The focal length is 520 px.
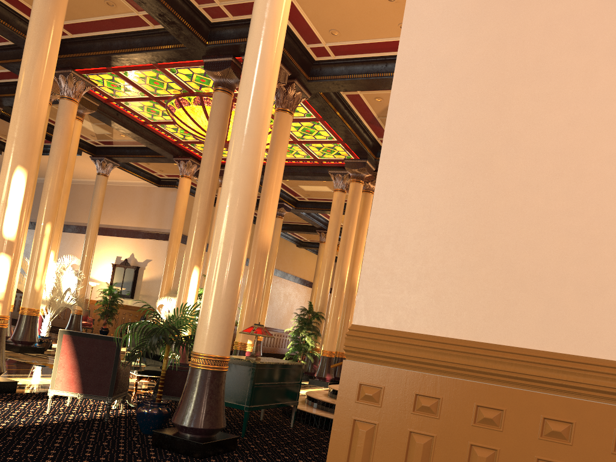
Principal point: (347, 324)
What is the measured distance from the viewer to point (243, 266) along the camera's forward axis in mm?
5077

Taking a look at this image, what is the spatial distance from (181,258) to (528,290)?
1934cm

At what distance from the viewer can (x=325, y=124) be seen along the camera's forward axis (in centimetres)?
1223

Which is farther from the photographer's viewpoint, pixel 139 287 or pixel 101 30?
pixel 139 287

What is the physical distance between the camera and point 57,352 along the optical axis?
5488 mm

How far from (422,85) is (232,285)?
2.73 metres

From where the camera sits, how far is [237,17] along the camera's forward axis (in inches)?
337

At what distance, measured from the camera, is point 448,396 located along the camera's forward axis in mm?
2678

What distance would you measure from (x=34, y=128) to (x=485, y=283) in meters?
6.15

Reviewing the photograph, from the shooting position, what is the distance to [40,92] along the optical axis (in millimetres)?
6282

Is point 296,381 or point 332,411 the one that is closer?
point 296,381

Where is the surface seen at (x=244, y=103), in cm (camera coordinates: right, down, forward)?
(-103, -211, 498)

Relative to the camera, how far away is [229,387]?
19.6 feet

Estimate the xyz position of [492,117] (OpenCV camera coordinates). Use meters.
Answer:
(0.74, -1.09, 2.74)

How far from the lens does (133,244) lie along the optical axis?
20.9m

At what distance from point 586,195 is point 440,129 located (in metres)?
0.85

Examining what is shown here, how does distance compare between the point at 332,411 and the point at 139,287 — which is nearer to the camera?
the point at 332,411

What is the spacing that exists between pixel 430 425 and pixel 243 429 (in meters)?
3.62

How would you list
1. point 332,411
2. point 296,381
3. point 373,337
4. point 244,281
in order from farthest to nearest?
point 244,281 > point 332,411 > point 296,381 > point 373,337

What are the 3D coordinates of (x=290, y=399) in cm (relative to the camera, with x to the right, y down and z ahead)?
(-75, 97, 678)

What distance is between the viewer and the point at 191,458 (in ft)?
15.3

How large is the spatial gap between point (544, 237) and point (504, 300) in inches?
14.3

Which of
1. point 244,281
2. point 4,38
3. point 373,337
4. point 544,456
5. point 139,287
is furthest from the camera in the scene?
point 244,281
